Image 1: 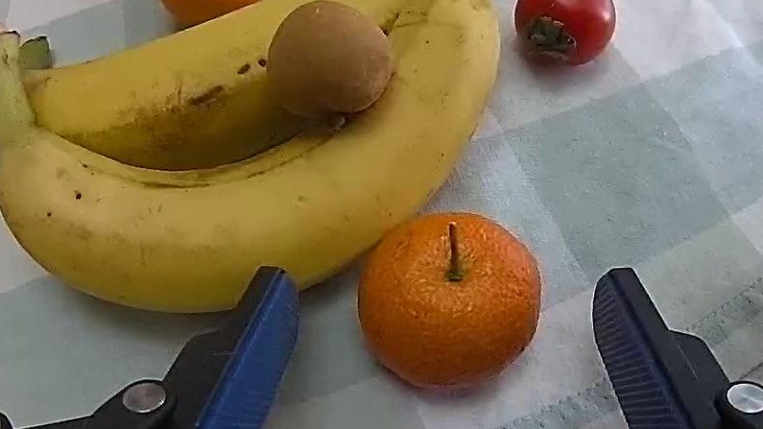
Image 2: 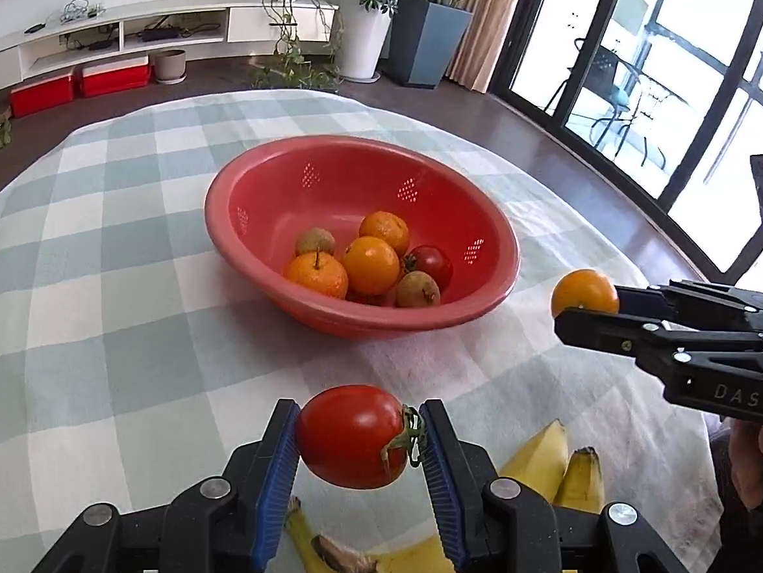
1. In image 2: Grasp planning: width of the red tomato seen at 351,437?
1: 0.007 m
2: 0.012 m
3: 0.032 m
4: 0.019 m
3: 0.032 m
